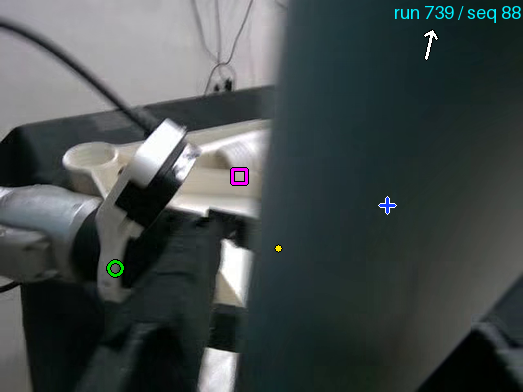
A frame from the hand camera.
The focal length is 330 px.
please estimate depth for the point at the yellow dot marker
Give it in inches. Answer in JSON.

{"result_in": 2.1}

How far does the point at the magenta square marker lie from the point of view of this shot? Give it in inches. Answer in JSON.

{"result_in": 15.7}

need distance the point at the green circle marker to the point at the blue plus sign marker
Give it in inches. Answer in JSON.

{"result_in": 7.5}

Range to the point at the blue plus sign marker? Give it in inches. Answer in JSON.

{"result_in": 1.8}

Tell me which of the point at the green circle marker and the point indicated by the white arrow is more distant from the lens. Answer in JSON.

{"result": "point at the green circle marker"}

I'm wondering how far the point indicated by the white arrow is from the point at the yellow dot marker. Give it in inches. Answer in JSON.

{"result_in": 1.4}

